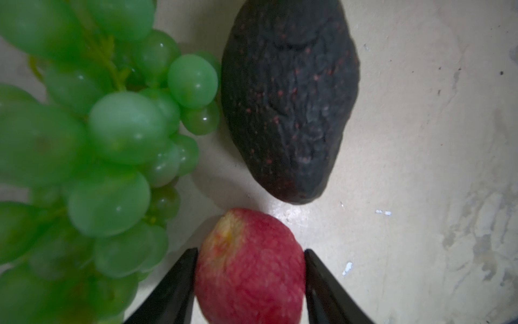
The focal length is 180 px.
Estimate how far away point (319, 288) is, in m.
0.07
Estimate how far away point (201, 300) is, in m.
0.08
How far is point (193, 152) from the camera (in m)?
0.08
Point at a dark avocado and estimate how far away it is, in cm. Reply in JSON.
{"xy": [290, 64], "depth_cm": 5.8}
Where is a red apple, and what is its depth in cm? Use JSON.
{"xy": [251, 266], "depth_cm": 7.3}
